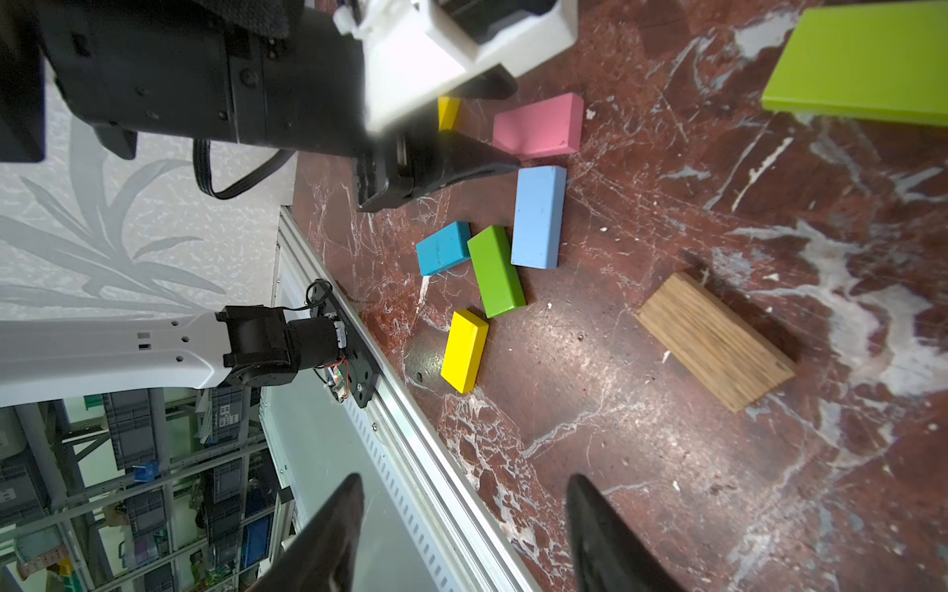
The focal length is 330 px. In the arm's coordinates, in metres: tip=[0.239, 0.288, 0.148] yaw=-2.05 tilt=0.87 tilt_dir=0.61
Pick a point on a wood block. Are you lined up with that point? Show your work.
Wood block: at (729, 356)
Going straight down, the gripper lands at: (644, 375)
Gap right in the image ≈ 0.040 m
Gap up in the image ≈ 0.021 m
Image right, in the arm's axes = (cos(yaw), sin(yaw)) = (cos(-2.05), sin(-2.05)) = (-0.461, -0.887)
Image up, in the arm's axes = (-sin(yaw), cos(yaw)) = (0.887, -0.461)
Move = gap right * image right + gap up * image up = 0.040 * (-0.461, -0.887) + 0.021 * (0.887, -0.461) = (0.000, -0.045) m
New position = tip + move = (0.239, 0.288) + (0.000, -0.045) = (0.239, 0.243) m
Length of the move = sqrt(0.000^2 + (-0.045)^2) = 0.045 m
Lined up (within 0.02 m)? 0.045 >= 0.02, so no
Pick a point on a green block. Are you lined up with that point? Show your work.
Green block: at (498, 280)
Going straight down, the gripper lands at: (644, 375)
Gap right in the image ≈ -0.096 m
Gap up in the image ≈ 0.047 m
Image right, in the arm's axes = (cos(yaw), sin(yaw)) = (cos(-2.05), sin(-2.05)) = (-0.461, -0.887)
Image up, in the arm's axes = (-sin(yaw), cos(yaw)) = (0.887, -0.461)
Move = gap right * image right + gap up * image up = -0.096 * (-0.461, -0.887) + 0.047 * (0.887, -0.461) = (0.086, 0.063) m
New position = tip + move = (0.239, 0.288) + (0.086, 0.063) = (0.325, 0.351) m
Length of the move = sqrt(0.086^2 + 0.063^2) = 0.107 m
Lined up (within 0.02 m)? 0.107 >= 0.02, so no
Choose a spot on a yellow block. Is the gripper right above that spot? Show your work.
Yellow block: at (469, 329)
Going straight down, the gripper lands at: (644, 375)
Gap right in the image ≈ -0.127 m
Gap up in the image ≈ 0.008 m
Image right, in the arm's axes = (cos(yaw), sin(yaw)) = (cos(-2.05), sin(-2.05)) = (-0.461, -0.887)
Image up, in the arm's axes = (-sin(yaw), cos(yaw)) = (0.887, -0.461)
Move = gap right * image right + gap up * image up = -0.127 * (-0.461, -0.887) + 0.008 * (0.887, -0.461) = (0.066, 0.109) m
New position = tip + move = (0.239, 0.288) + (0.066, 0.109) = (0.305, 0.397) m
Length of the move = sqrt(0.066^2 + 0.109^2) = 0.127 m
Lined up (within 0.02 m)? 0.127 >= 0.02, so no
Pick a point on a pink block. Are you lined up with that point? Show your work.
Pink block: at (538, 130)
Going straight down, the gripper lands at: (644, 375)
Gap right in the image ≈ -0.063 m
Gap up in the image ≈ 0.137 m
Image right, in the arm's axes = (cos(yaw), sin(yaw)) = (cos(-2.05), sin(-2.05)) = (-0.461, -0.887)
Image up, in the arm's axes = (-sin(yaw), cos(yaw)) = (0.887, -0.461)
Move = gap right * image right + gap up * image up = -0.063 * (-0.461, -0.887) + 0.137 * (0.887, -0.461) = (0.151, -0.007) m
New position = tip + move = (0.239, 0.288) + (0.151, -0.007) = (0.390, 0.281) m
Length of the move = sqrt(0.151^2 + (-0.007)^2) = 0.151 m
Lined up (within 0.02 m)? 0.151 >= 0.02, so no
